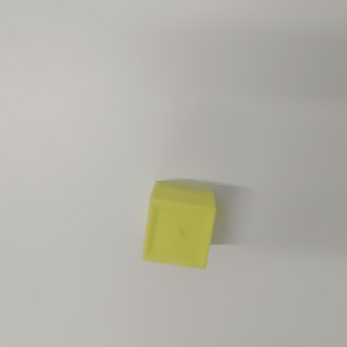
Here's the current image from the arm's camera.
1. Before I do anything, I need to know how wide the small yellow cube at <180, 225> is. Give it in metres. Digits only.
0.05
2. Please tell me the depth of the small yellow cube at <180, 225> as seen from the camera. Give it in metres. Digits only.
0.38
